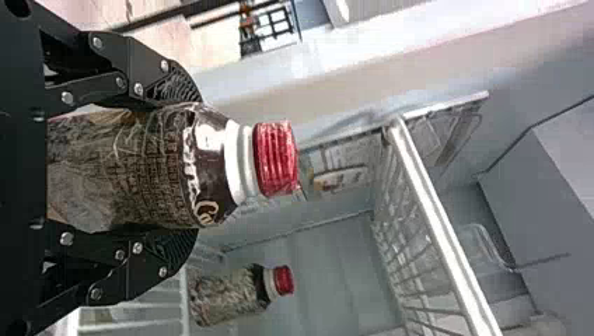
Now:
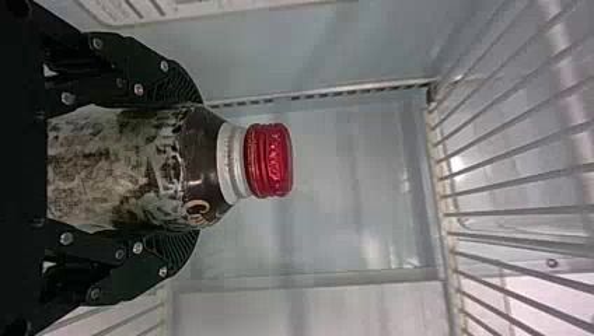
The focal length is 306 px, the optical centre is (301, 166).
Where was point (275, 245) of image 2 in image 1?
[301, 323]
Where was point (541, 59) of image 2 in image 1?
[391, 218]
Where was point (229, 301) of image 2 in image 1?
out of view
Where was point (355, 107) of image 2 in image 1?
[333, 228]
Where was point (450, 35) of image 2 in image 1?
[366, 196]
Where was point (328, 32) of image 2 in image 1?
[308, 208]
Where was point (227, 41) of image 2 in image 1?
[262, 219]
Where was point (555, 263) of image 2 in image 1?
hidden
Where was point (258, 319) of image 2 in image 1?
out of view
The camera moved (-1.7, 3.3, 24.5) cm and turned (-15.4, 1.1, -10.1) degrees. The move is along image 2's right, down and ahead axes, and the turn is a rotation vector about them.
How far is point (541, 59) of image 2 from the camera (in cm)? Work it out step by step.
Same point in image 1: (391, 218)
Lens distortion: small
With the camera's turn undone = (391, 218) rotated by (15.4, -1.1, 10.1) degrees = (380, 150)
Parallax in x = 380 − 541 = -161 px
Pixels from centre = 380 − 301 = 79 px
Depth = (focal length × move right − pixels from centre × move ahead) ÷ parallax = (306 × (-1.7) − 79 × 24.5) ÷ (-161) = (-520.2 − 1935.5) ÷ (-161) = -2455.7 ÷ (-161) = 15.3 cm
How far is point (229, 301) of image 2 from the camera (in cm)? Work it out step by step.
Same point in image 1: out of view, so can't triangulate
Depth by eye ≈ 30.3 cm
